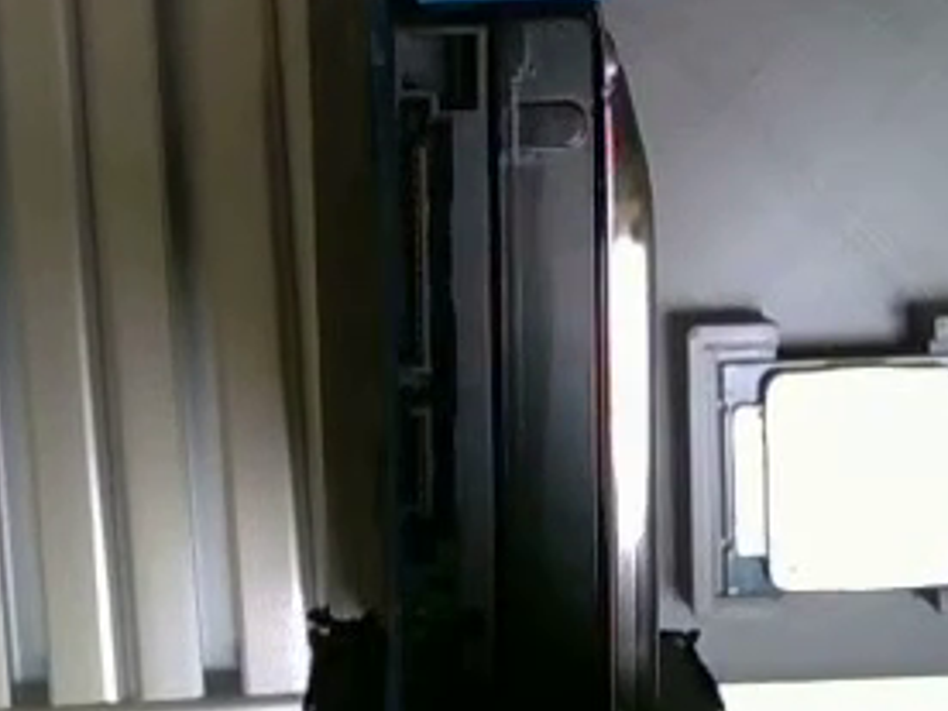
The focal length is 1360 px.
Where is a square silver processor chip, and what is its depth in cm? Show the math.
Pixel: (860, 465)
Edge pixels: (859, 366), (866, 589)
Apparent size = √((866 - 859)² + (589 - 366)²) = 223 px
True size ≈ 4.3 cm
Distance = focal length · true size / apparent size = 1360 · 4.3 / 223 = 26.2 cm
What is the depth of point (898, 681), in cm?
27.5
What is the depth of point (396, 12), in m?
0.12
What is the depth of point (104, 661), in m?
0.28
